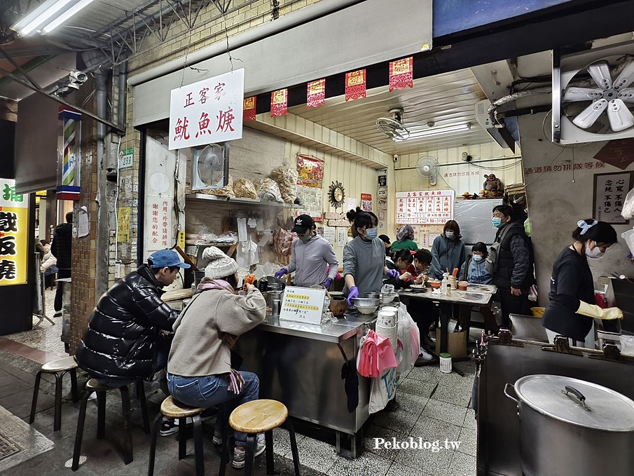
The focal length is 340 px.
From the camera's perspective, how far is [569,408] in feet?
4.95

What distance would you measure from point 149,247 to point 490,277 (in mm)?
4897

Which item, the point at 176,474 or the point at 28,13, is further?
the point at 28,13

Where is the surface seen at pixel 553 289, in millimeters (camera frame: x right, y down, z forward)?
(2190, 473, 3046)

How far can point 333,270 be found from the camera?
410 centimetres

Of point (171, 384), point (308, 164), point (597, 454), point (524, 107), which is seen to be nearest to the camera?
point (597, 454)

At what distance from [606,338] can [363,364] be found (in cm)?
214

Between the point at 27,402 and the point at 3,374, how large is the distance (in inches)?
47.4

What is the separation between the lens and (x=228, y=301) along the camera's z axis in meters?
2.41

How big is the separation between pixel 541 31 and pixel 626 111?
0.73m

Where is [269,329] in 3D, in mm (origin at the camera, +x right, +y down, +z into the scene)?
(-393, 760, 2867)

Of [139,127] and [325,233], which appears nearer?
[139,127]

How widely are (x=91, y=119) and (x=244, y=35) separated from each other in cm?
264

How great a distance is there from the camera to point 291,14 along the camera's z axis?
2.86 metres

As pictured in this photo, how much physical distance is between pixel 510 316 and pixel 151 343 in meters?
3.74

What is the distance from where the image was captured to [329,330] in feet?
8.62

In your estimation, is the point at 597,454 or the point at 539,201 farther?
the point at 539,201

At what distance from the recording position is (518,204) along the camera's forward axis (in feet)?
19.5

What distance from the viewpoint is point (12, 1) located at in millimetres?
3686

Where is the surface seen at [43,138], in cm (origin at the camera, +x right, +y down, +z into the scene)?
(-483, -176, 627)

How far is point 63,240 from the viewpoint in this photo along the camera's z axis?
625 centimetres

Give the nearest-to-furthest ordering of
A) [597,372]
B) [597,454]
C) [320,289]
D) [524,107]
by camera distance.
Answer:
[597,454]
[597,372]
[320,289]
[524,107]

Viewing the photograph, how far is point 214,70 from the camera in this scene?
3.43 metres
